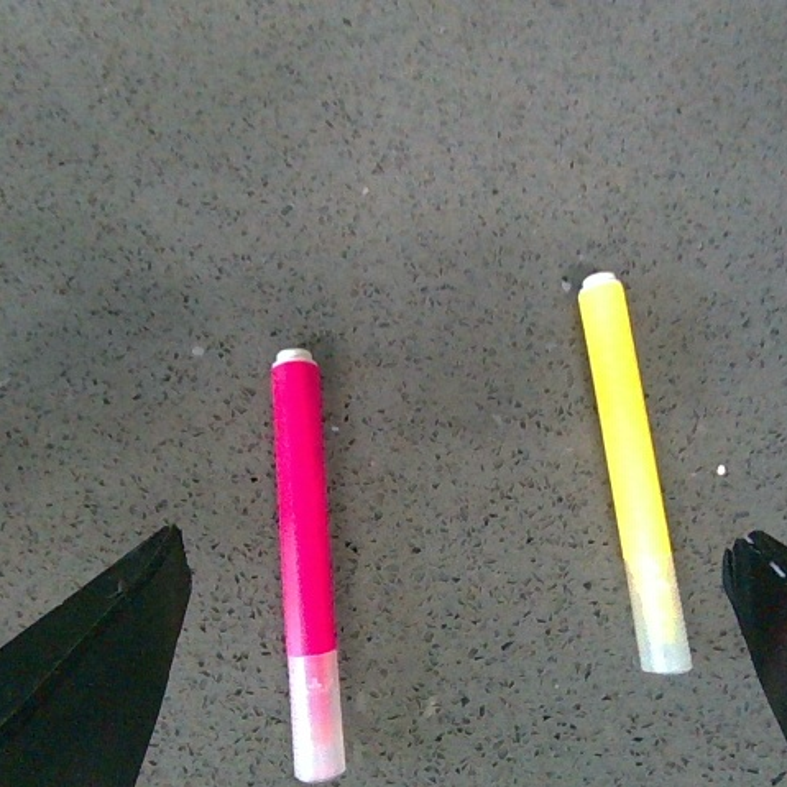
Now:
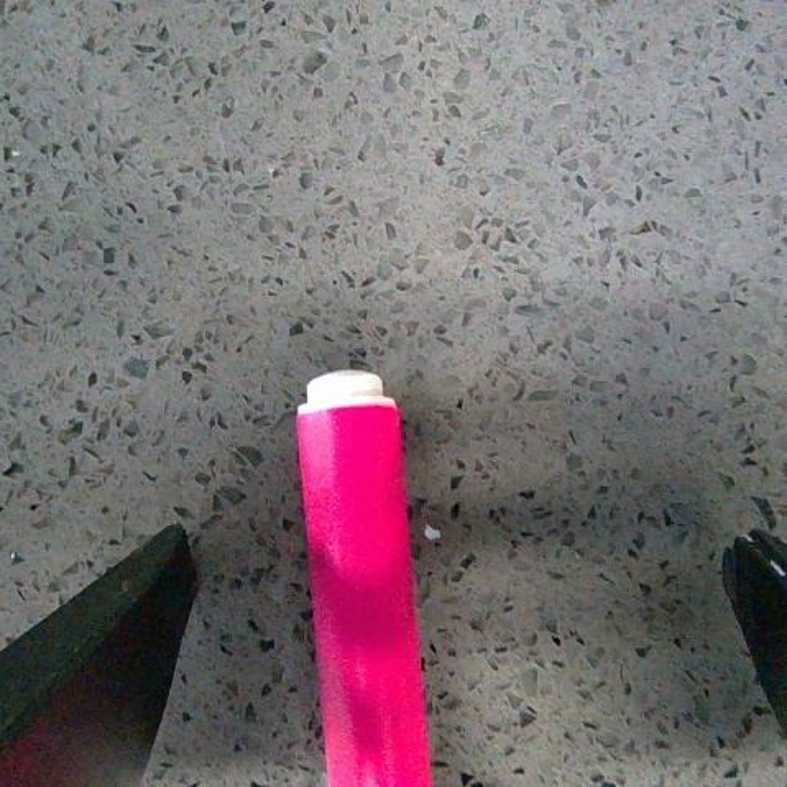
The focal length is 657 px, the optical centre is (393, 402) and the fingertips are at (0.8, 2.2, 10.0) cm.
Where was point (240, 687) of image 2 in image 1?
[240, 499]
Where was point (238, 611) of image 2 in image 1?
[241, 464]
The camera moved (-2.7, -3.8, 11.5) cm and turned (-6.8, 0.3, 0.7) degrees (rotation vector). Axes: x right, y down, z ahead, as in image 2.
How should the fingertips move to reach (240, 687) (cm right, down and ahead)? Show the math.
In image 1: (240, 499)
Lens distortion: small
Corrected for the turn = (240, 499) rotated by (6.8, -0.3, -0.7) degrees = (239, 422)
Parallax in y = 422 - 687 = -265 px
Pixels from centre = 422 - 402 = 20 px
Depth = (focal length × move down - pixels from centre × move ahead) / parallax = (657 × (-3.8) - 20 × 11.5) / (-265) = (-2496.6 - 230) / (-265) = -2726.6 / (-265) = 10.3 cm
Right of the camera = (x - centre x) × depth / focal length = (240 - 393) × 10.3 / 657 = -2.4 cm
Down from the camera = (y - centre y) × depth / focal length = (687 - 402) × 10.3 / 657 = 4.5 cm
Offset = (right, down, depth) - fingertips = (-2.4, 4.5, 10.3) - (0.8, 2.2, 10.0) = (-3.2, 2.3, 0.3) cm
Would the fingertips close on that exact spot? no
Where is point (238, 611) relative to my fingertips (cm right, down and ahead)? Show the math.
In image 1: (241, 464)
Lens distortion: small
Corrected for the turn = (241, 464) rotated by (6.8, -0.3, -0.7) degrees = (238, 388)
Parallax in y = 388 - 611 = -223 px
Pixels from centre = 388 - 402 = -14 px
Depth = (focal length × move down - pixels from centre × move ahead) / parallax = (657 × (-3.8) - (-14) × 11.5) / (-223) = (-2496.6 - (-161)) / (-223) = -2335.6 / (-223) = 10.5 cm
Right of the camera = (x - centre x) × depth / focal length = (238 - 393) × 10.5 / 657 = -2.5 cm
Down from the camera = (y - centre y) × depth / focal length = (611 - 402) × 10.5 / 657 = 3.3 cm
Offset = (right, down, depth) - fingertips = (-2.5, 3.3, 10.5) - (0.8, 2.2, 10.0) = (-3.3, 1.1, 0.5) cm
Would the fingertips close on that exact spot? maybe
